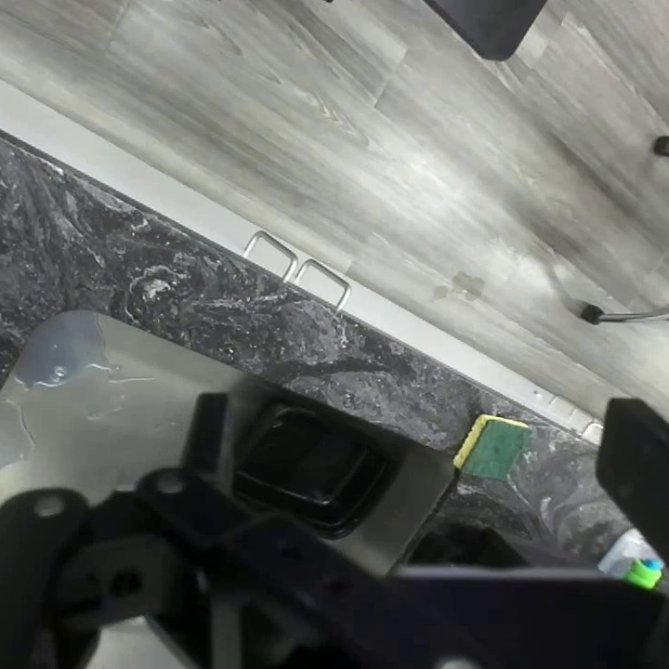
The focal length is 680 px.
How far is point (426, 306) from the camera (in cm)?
192.8
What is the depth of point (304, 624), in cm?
8.1
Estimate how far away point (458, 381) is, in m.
0.750
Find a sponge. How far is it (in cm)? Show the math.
Pixel: (499, 435)
Edge pixels: (477, 474), (509, 419)
Apparent size = √((509 − 477)² + (474 − 419)²) = 64 px
Physical size ≈ 8.0 cm
Depth = focal length × physical size ÷ apparent size = 680 × 8.0 ÷ 64 = 85.0 cm
